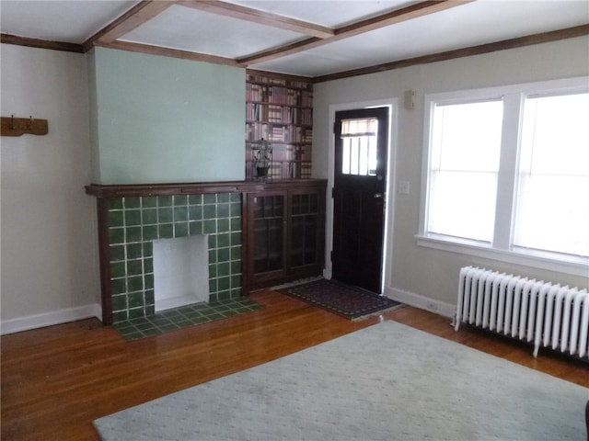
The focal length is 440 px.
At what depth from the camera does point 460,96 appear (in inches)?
150

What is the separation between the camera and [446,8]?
2.64 meters

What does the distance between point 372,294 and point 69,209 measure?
118 inches

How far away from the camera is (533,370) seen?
3.08m

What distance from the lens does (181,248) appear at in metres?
4.45

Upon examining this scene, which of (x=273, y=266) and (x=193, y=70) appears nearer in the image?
(x=193, y=70)

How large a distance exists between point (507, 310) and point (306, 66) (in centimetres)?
299

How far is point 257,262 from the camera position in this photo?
4.76 metres

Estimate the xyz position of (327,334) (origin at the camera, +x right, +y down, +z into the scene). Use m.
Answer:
(0.27, 0.94, 3.65)

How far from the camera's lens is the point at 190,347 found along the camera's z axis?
11.1 ft

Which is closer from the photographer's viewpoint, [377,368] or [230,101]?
[377,368]

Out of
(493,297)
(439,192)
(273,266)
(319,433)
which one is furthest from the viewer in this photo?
(273,266)

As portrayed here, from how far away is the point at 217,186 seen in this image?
4188 millimetres

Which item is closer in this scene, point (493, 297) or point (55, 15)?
point (55, 15)

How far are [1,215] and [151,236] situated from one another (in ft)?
3.75

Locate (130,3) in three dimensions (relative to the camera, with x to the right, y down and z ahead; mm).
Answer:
(-999, -1324, 2705)

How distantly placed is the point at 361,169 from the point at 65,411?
3.44m

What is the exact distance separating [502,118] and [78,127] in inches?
138

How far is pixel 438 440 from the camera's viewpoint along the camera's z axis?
7.54 ft

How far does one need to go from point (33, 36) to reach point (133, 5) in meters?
1.25

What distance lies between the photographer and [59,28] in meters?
3.25

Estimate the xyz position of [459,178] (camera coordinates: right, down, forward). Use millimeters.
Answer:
(1485, -376, 3998)

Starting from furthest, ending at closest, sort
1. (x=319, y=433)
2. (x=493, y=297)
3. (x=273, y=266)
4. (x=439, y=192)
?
(x=273, y=266), (x=439, y=192), (x=493, y=297), (x=319, y=433)
